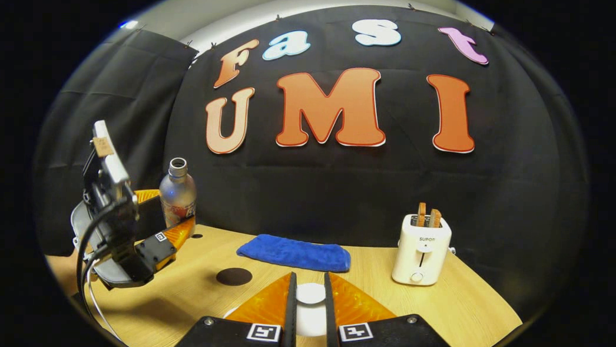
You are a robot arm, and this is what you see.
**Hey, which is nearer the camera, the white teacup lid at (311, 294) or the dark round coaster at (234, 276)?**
The white teacup lid

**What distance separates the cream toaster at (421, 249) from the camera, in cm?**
Approx. 30.4 cm

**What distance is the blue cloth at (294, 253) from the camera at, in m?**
Approx. 0.524 m

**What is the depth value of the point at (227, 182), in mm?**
Approx. 754 mm

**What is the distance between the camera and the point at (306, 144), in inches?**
Approx. 24.8 in

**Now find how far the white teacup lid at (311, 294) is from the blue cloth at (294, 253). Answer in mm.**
Approx. 457 mm

